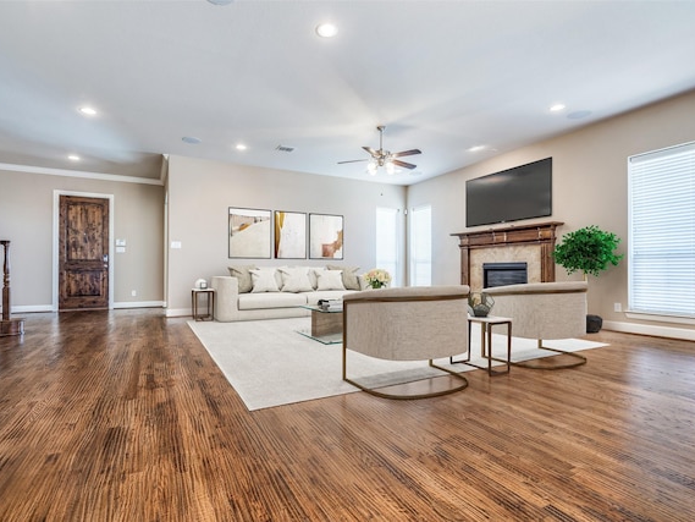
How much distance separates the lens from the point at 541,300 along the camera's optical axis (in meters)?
3.15

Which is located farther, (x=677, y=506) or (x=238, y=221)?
(x=238, y=221)

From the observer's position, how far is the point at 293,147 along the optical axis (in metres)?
5.95

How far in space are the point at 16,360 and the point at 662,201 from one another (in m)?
7.14

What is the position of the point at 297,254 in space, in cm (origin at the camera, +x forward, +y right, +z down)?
(742, -103, -12)

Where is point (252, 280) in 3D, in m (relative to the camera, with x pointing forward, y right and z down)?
(6.17, -1.62, 0.33)

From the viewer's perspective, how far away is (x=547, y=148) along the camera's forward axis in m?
5.81

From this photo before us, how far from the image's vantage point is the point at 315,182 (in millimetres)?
7704

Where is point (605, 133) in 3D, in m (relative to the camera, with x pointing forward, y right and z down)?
(5.09, 3.50, -1.73)

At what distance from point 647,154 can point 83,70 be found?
648 centimetres

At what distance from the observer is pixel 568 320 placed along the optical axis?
319 cm

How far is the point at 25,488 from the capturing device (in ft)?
4.35

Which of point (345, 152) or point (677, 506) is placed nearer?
point (677, 506)

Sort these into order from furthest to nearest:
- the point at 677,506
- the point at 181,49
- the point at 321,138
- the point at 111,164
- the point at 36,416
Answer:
the point at 111,164
the point at 321,138
the point at 181,49
the point at 36,416
the point at 677,506

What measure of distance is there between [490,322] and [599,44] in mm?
2640

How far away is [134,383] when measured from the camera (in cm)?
260

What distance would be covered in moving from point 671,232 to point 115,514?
5808 mm

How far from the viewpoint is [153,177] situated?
26.2 ft

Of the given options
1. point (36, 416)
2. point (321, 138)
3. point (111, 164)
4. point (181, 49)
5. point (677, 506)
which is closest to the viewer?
point (677, 506)

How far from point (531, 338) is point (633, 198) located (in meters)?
3.07

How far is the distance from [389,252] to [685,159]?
531cm

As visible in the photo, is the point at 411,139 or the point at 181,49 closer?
the point at 181,49

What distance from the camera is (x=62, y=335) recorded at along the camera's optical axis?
447 centimetres
